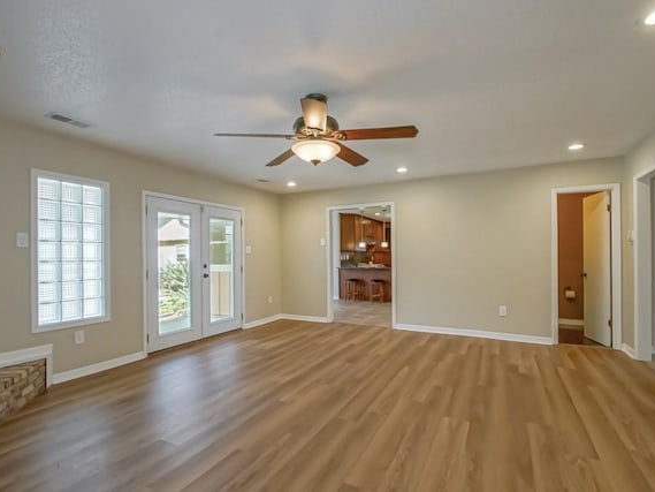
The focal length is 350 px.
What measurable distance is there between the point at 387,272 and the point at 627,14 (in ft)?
25.1

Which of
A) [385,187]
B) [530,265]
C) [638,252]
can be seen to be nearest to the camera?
[638,252]

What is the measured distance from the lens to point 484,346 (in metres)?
4.81

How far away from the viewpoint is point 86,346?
3.74 m

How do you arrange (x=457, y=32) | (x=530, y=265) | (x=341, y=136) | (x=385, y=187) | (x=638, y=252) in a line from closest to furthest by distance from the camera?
(x=457, y=32) < (x=341, y=136) < (x=638, y=252) < (x=530, y=265) < (x=385, y=187)

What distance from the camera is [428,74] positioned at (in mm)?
2418

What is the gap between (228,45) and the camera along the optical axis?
6.70ft

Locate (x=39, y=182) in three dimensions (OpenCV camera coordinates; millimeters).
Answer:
(-2823, -620, 3401)

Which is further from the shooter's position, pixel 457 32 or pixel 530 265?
pixel 530 265

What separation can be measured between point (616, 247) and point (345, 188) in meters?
3.96

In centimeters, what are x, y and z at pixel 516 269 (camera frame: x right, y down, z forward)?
(271, 33, 513)

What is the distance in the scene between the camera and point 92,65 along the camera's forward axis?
88.0 inches

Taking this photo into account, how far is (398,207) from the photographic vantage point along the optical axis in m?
5.93

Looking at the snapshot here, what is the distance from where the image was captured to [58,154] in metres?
3.52

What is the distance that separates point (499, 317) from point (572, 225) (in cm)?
255

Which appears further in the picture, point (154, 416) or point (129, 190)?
point (129, 190)

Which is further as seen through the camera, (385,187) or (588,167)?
(385,187)

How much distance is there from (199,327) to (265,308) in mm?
1542

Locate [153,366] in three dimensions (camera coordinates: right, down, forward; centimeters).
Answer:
(-198, 138, 398)

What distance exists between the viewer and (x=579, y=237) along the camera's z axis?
626cm

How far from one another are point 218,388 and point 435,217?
4050 mm

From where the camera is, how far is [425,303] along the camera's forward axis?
5.71m

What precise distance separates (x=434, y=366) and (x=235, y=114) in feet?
10.8
